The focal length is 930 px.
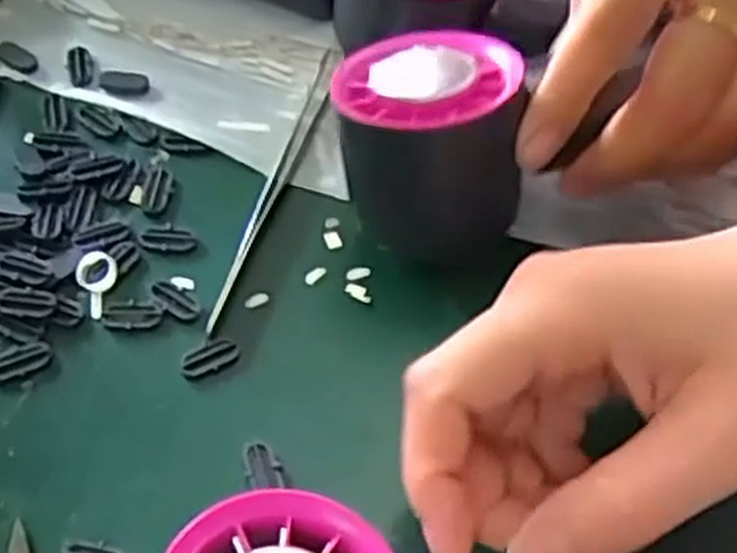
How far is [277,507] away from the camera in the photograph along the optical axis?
0.707 feet

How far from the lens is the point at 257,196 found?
0.33 m

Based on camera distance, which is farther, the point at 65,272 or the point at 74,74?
the point at 74,74

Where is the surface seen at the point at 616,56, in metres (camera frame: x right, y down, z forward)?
(0.070, -0.063, 0.267)

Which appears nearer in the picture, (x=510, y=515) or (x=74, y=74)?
(x=510, y=515)

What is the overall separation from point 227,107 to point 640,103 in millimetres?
155

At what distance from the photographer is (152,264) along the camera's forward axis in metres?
0.31

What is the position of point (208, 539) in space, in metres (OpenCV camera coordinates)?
(-0.036, 0.060, 0.209)

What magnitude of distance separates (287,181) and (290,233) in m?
0.02

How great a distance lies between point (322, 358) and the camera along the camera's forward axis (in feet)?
0.98

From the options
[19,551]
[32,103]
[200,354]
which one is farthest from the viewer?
[32,103]

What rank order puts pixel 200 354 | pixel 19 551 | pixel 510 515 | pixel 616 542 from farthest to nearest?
pixel 200 354, pixel 19 551, pixel 510 515, pixel 616 542

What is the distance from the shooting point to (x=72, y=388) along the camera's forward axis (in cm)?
28.7

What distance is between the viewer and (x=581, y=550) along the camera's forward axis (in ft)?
0.69

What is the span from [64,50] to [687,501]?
0.937 ft

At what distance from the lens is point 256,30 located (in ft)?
1.22

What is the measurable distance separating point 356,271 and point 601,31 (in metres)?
0.11

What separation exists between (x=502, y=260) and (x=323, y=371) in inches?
2.83

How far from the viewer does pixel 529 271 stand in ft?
0.75

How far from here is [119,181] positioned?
12.99 inches

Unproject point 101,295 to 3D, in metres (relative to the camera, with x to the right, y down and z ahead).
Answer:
(-0.088, 0.006, 0.304)

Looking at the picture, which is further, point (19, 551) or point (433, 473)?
point (19, 551)

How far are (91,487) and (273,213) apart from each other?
113 millimetres
